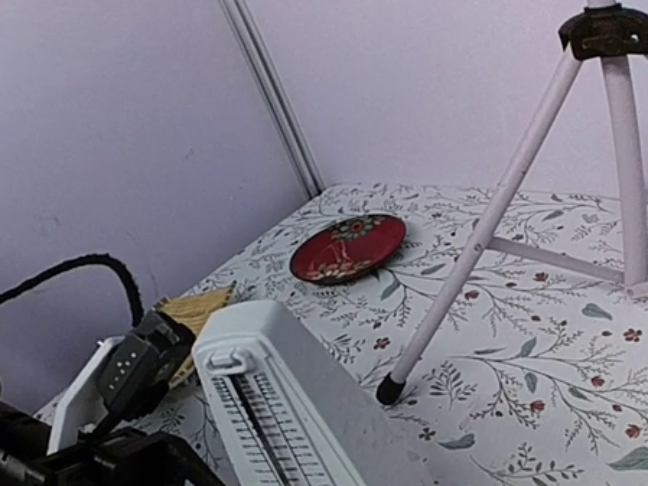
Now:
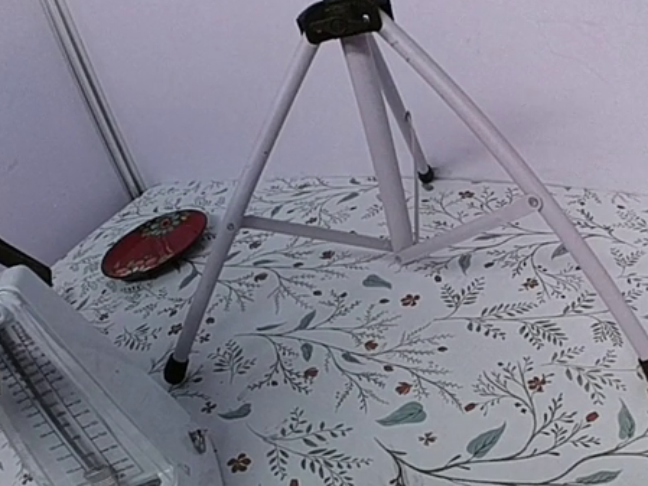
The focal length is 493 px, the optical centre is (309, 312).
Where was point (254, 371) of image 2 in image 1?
[476, 398]
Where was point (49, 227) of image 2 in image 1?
[225, 220]
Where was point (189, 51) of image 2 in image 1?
[382, 49]
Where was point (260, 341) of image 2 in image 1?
[479, 365]
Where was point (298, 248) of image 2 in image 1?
[508, 267]
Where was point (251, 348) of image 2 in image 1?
[470, 372]
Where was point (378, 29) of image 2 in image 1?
[647, 52]
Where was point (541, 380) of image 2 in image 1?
out of view
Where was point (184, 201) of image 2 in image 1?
[371, 203]
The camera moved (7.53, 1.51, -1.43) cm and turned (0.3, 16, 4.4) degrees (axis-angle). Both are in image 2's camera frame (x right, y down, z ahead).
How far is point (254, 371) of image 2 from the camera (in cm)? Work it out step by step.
Same point in image 1: (476, 398)
Lens distortion: too large to triangulate
Depth ≈ 40.9 cm
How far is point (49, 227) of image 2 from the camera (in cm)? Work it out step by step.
Same point in image 1: (225, 220)
Lens distortion: too large to triangulate
Depth ≈ 78.7 cm
